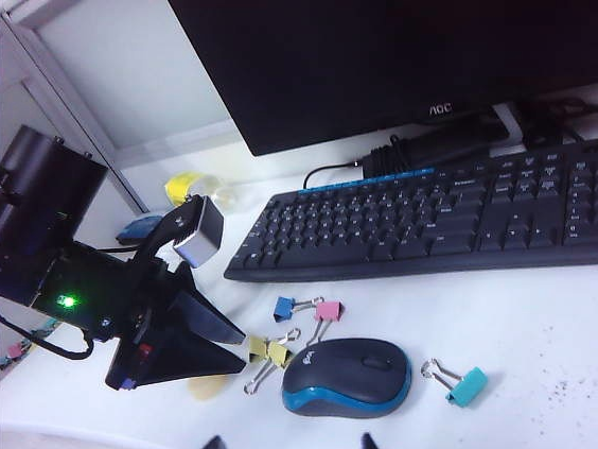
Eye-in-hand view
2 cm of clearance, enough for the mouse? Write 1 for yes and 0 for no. 0
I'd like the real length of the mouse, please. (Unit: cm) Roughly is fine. 9 cm
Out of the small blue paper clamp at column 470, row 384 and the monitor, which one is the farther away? The monitor
